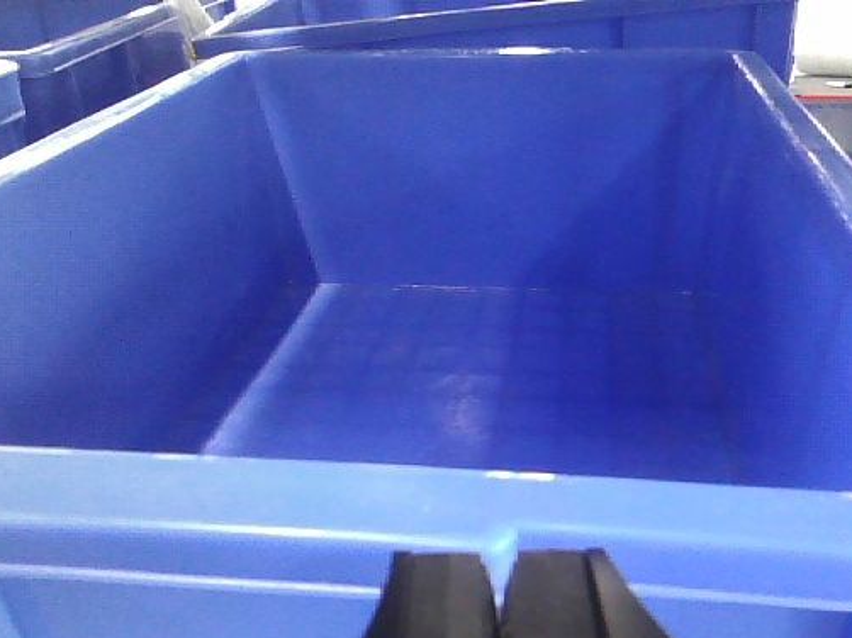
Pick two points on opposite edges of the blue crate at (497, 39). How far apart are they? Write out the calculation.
True size ≈ 46.5 cm
Edges: (201, 39), (791, 39)
Apparent size = 791 - 201 = 590 px
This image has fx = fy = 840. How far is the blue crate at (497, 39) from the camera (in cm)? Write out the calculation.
Distance = focal length × true size / apparent size = 840 × 46.5 / 590 = 66.2 cm
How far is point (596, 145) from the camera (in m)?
0.579
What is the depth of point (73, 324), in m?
0.388
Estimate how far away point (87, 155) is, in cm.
40.1
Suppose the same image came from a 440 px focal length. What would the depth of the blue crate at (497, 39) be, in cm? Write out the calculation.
Distance = focal length × true size / apparent size = 440 × 46.5 / 590 = 34.7 cm
